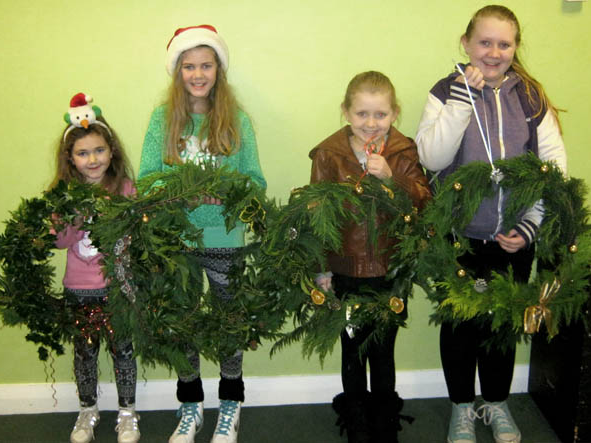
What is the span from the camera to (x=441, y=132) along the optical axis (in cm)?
197

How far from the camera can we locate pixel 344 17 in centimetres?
235

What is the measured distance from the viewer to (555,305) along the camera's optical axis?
5.75ft

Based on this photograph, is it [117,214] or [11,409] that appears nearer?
[117,214]

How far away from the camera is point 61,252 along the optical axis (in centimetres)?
251

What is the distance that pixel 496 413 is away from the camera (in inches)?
91.9

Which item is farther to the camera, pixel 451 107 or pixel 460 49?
pixel 460 49

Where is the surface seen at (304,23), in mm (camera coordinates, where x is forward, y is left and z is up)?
(2352, -37, 813)

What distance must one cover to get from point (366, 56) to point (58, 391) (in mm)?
2035

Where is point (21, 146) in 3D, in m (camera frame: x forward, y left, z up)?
(2.43, 1.16, 0.32)

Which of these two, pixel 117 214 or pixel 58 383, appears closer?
pixel 117 214

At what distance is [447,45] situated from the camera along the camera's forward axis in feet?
7.91

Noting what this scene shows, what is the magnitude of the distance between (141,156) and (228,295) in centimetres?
65

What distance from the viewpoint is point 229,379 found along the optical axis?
234 centimetres

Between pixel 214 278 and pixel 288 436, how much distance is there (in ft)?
2.53

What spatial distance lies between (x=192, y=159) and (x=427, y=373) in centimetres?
150

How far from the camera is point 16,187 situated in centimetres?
247

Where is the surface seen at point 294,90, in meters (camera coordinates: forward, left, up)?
(2.42, 0.00, 0.55)

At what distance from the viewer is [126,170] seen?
2340 millimetres

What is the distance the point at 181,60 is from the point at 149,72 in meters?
0.30

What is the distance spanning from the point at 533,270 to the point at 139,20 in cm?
202
